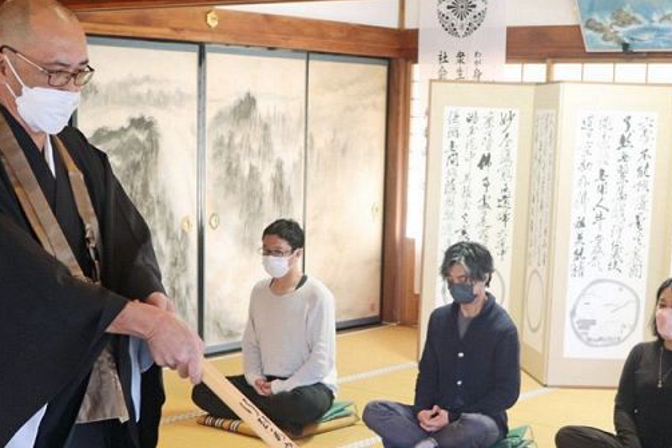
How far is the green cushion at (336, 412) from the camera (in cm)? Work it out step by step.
Endpoints: (320, 419), (355, 410)
Physical size ≈ 18.1 cm
Apparent size = √((355 - 320)² + (419 - 410)²) = 36 px
Focal length ≈ 1260 px
Depth = focal length × physical size / apparent size = 1260 × 18.1 / 36 = 633.5 cm
